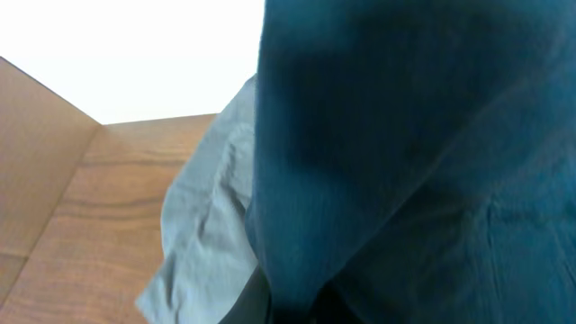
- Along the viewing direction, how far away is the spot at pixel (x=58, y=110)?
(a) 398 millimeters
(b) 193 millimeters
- (a)
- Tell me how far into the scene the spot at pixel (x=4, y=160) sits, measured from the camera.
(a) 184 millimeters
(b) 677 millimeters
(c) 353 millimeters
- (c)
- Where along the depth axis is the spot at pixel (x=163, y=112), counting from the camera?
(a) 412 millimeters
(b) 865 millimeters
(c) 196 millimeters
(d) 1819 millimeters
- (a)
